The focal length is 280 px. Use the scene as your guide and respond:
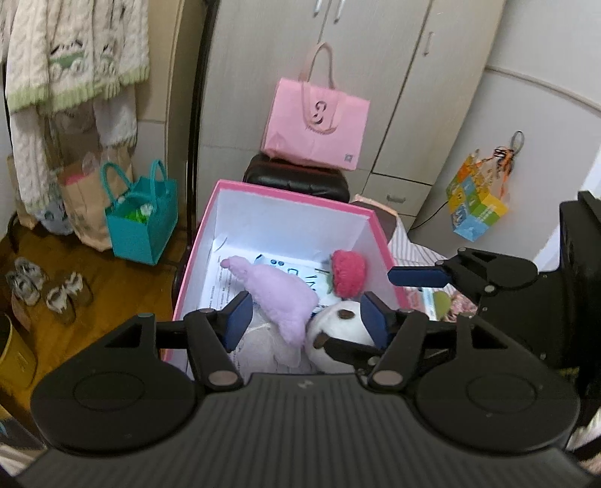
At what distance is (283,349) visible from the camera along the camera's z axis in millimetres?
260

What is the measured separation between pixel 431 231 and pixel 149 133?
1.347 metres

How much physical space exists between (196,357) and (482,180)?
97.6 centimetres

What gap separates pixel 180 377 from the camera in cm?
5.6

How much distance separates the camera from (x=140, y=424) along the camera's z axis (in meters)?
0.039

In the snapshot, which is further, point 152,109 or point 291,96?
point 152,109

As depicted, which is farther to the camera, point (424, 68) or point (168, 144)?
point (168, 144)

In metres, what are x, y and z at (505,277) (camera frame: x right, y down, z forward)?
(0.142, 0.032, 0.158)

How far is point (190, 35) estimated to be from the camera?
0.854 m

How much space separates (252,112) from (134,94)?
20.08 inches

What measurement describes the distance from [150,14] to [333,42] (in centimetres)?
69.1

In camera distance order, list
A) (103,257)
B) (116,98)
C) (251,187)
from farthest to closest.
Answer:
(103,257) → (116,98) → (251,187)

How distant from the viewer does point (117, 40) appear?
0.598 metres

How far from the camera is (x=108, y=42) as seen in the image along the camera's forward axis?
55.8 cm

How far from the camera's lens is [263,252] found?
1.306ft

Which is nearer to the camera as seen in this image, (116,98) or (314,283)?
(314,283)

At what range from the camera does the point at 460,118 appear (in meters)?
1.004

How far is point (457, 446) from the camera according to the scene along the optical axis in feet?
0.118

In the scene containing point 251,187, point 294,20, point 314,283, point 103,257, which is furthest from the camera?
point 103,257

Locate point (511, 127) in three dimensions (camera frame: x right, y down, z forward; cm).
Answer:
(76.5, -38.7, 76.9)

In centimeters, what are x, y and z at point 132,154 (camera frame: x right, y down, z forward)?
(-75.7, -34.2, 104.1)

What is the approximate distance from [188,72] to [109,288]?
96.7 centimetres

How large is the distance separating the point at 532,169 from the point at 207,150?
115.7 cm
